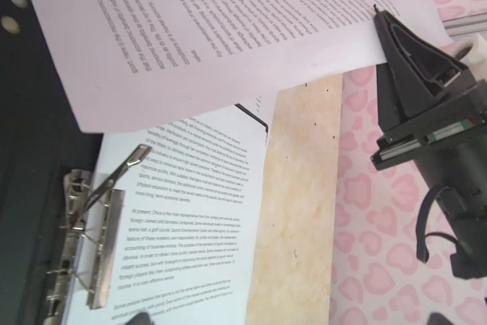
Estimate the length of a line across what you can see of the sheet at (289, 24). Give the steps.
Physical size ≈ 28.9 cm
Endpoints: (41, 24), (441, 24)
Apparent size = 441 − 41 = 400 px
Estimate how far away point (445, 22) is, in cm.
68.4
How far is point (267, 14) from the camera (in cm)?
18.2
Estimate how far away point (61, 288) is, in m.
0.174
